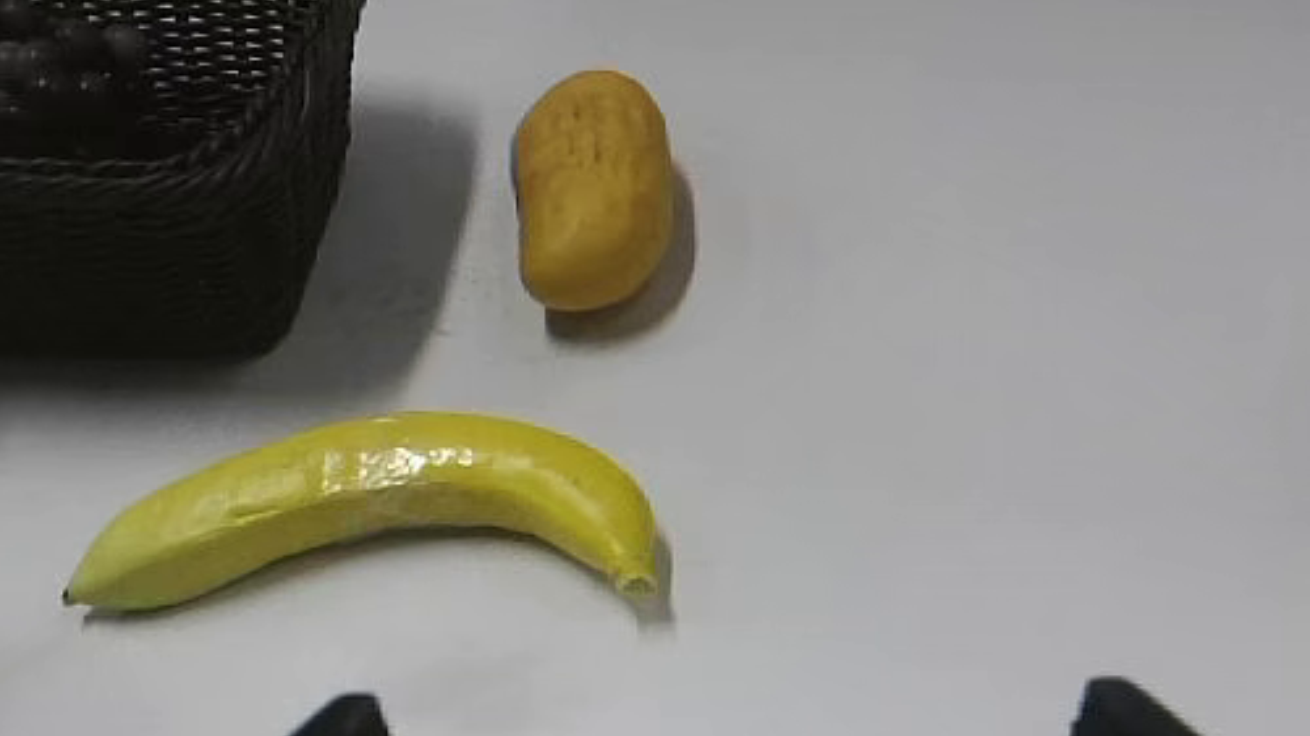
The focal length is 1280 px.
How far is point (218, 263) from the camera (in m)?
0.443
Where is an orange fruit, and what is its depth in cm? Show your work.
Location: (596, 187)
Opposite edges: (516, 198), (676, 185)
Size in pixels = sqrt((676 - 516)^2 + (198 - 185)^2) = 161 px
Actual size: about 6.2 cm
Distance from the camera = focal length * actual size / size in pixels = 1280 * 6.2 / 161 = 49.3 cm
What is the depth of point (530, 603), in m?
0.425
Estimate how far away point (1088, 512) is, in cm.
43.6
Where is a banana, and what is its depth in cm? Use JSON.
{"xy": [368, 506], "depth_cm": 41.9}
